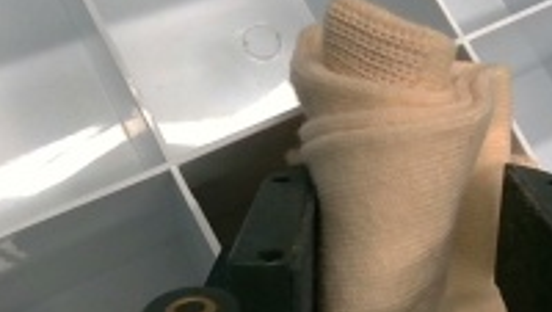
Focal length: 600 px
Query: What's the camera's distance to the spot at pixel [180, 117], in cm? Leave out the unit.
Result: 16.1
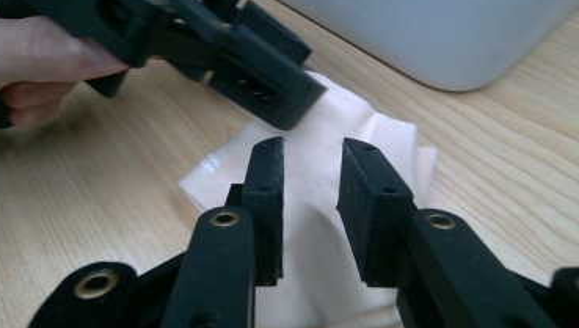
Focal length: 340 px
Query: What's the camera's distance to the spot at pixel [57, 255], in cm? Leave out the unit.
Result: 14.8
